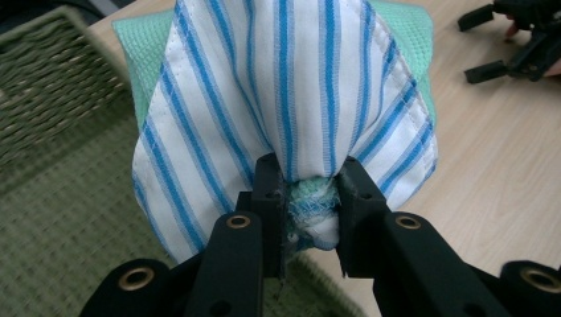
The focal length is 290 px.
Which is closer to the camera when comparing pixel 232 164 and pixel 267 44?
pixel 267 44

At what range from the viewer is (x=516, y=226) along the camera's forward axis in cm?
29.8

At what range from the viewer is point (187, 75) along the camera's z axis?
4.12 inches

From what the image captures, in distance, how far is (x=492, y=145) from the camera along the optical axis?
0.336 meters

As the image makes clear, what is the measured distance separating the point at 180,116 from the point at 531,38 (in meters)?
0.412

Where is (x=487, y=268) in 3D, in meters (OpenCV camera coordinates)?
(0.205, 0.110, 0.280)

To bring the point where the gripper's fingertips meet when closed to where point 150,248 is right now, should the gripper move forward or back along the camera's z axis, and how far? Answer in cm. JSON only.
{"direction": "forward", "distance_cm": 15.9}

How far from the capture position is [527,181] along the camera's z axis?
0.319 metres

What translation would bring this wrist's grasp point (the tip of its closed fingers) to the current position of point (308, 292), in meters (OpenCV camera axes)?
(0.017, 0.118, 0.151)

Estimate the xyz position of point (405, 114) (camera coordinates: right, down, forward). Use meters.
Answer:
(0.045, -0.016, 0.102)

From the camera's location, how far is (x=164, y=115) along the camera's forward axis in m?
0.105

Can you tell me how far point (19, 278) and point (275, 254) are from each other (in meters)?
0.305

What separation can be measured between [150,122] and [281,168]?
5.1 cm

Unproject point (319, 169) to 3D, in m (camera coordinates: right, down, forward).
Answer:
(0.013, 0.004, 0.089)

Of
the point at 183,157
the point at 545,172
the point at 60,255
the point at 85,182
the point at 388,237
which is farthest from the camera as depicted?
the point at 545,172

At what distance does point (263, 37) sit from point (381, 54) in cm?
3.9

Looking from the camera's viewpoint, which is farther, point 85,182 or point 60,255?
point 85,182

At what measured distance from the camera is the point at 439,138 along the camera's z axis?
33.7 cm

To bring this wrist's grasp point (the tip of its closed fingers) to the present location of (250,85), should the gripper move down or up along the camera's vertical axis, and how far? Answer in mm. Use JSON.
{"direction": "up", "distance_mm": 30}

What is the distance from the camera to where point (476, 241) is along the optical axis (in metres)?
0.290

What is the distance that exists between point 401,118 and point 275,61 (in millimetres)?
51

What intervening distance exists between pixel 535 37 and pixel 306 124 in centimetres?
39.3

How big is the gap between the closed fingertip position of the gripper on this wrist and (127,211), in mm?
242

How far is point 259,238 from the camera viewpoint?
6.5cm

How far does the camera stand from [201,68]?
4.07 inches

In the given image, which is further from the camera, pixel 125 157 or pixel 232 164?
pixel 125 157

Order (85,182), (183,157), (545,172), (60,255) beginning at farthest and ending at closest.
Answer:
1. (545,172)
2. (85,182)
3. (60,255)
4. (183,157)
